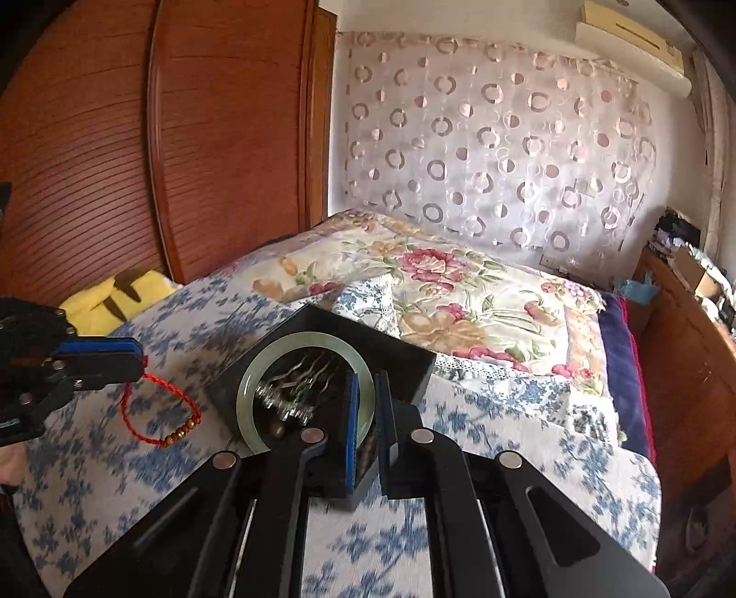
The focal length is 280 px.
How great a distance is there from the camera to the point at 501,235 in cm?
177.4

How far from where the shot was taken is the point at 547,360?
2.199ft

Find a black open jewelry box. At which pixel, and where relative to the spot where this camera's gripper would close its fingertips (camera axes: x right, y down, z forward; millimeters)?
[395, 349], offset (22, -5, 97)

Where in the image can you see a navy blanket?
(620,359)

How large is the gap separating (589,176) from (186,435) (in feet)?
6.951

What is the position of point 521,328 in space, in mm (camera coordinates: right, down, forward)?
(484, 57, 791)

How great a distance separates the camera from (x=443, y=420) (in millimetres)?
226

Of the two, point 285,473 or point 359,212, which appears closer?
point 285,473

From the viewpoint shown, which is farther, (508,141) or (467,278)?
(508,141)

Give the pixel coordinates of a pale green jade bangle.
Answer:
[250, 382]

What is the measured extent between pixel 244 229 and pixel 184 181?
1.159ft

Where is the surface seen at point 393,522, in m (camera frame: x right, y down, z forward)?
(0.018, 0.146, 0.154)

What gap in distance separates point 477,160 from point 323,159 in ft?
3.801

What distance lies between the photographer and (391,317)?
2.543ft

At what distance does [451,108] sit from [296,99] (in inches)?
43.19

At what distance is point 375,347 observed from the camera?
23.6 cm

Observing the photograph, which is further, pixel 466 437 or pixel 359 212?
pixel 359 212

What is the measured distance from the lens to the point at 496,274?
1066 millimetres

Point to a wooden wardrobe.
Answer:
[137, 161]

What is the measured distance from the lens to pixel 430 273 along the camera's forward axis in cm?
103.9

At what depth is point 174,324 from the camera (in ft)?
1.012
